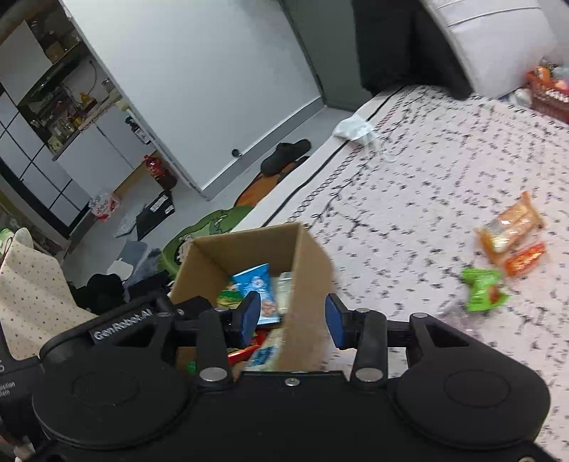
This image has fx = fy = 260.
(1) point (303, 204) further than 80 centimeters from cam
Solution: No
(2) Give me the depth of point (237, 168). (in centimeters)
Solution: Approximately 135.0 centimeters
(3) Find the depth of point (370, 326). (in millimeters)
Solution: Approximately 83 millimeters
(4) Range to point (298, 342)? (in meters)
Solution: Approximately 0.196 meters
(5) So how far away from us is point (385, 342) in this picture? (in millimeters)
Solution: Approximately 72 millimeters
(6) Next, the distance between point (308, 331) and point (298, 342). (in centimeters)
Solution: Approximately 2.0 centimeters
